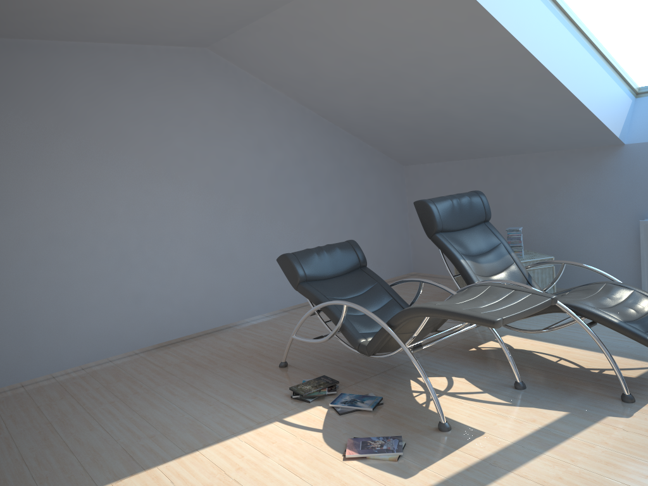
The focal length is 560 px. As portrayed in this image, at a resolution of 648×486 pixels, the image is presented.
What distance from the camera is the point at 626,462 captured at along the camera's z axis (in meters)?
2.75

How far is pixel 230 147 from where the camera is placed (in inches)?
236

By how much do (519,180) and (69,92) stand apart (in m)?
4.65

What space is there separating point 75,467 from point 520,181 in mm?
5068

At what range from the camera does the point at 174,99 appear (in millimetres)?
5593

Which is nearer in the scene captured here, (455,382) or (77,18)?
(455,382)

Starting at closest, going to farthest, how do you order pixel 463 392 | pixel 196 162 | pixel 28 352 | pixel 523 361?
1. pixel 463 392
2. pixel 523 361
3. pixel 28 352
4. pixel 196 162

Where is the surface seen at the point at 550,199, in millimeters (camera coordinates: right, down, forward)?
(2403, -467, 5962)

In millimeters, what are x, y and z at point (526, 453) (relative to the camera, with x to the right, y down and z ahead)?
(1055, 1098, 2929)

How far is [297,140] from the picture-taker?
256 inches

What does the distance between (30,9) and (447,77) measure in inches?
132

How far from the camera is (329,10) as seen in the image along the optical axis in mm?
4500

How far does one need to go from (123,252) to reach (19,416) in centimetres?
170

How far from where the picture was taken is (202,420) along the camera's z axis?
3.77 m

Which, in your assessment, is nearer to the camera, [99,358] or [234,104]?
[99,358]

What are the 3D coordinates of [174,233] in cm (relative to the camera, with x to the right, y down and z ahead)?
(-150, -9, 564)

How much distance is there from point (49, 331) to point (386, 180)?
4.36 meters

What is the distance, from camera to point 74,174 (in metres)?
5.05

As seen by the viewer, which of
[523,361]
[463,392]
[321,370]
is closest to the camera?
[463,392]

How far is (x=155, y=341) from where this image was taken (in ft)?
18.3

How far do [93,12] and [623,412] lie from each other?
4.55m

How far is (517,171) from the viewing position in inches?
245

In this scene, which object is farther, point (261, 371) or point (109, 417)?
point (261, 371)
